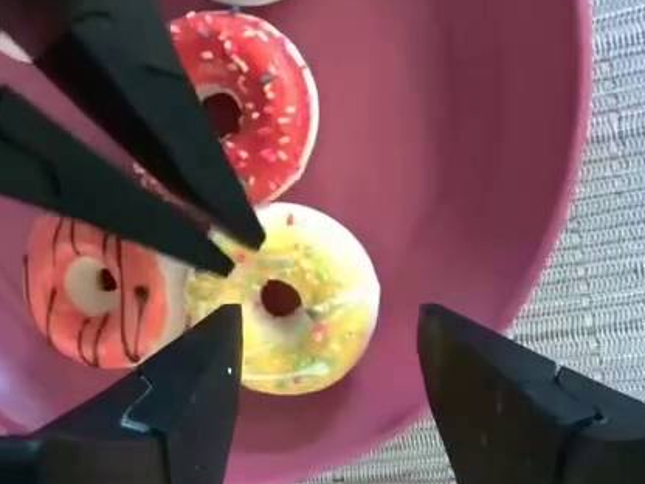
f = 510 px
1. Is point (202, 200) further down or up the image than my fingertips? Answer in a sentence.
In the image, point (202, 200) appears further up.
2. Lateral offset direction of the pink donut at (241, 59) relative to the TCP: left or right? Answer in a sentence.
To bring the tool in line with the pink donut at (241, 59), nudge it left.
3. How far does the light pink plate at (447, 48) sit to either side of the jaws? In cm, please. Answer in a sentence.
Compared with the fingertips, the light pink plate at (447, 48) sits off to the side by 2.6 cm right.
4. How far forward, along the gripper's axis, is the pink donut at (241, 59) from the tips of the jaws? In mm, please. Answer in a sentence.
The along-axis distance from the fingertips to the pink donut at (241, 59) works out to 30 mm.
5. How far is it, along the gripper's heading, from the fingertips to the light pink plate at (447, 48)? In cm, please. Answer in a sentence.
The light pink plate at (447, 48) lies ahead of the gripper tips, along the gripper axis, by 3.6 cm.
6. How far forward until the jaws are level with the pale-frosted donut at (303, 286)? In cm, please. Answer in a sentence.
In the pointing direction, the distance still to close between the jaws and the pale-frosted donut at (303, 286) is 1.3 cm.
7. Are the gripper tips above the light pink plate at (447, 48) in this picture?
No.
